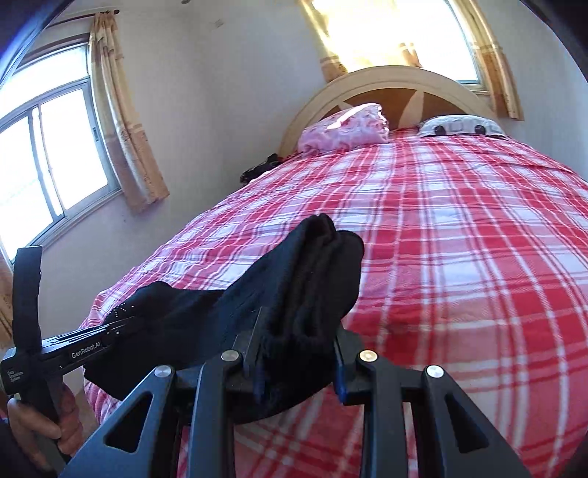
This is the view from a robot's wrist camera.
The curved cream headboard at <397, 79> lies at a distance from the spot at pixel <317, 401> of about 1839 millimeters.
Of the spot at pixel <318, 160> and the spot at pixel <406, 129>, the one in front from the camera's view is the spot at pixel <318, 160>.
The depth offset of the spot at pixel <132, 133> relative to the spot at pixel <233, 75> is -579 millimeters.
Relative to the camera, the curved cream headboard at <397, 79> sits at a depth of 1148 millimeters.
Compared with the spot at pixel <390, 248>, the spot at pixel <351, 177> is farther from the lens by 375 millimeters.
